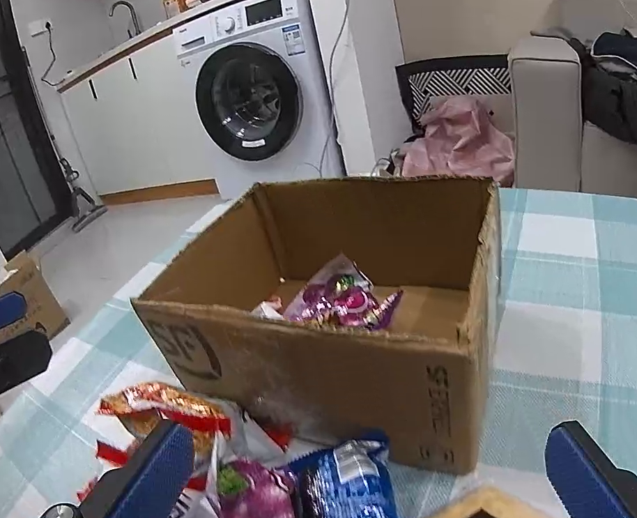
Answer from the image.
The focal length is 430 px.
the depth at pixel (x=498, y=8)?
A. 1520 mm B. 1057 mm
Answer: A
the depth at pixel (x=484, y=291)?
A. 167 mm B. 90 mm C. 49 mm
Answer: A
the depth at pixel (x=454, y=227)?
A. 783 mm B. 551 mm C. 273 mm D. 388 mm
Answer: C
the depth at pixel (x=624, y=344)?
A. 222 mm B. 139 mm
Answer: A
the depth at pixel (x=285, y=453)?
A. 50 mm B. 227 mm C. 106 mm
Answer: B
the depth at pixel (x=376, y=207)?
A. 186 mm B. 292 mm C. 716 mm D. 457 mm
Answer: B
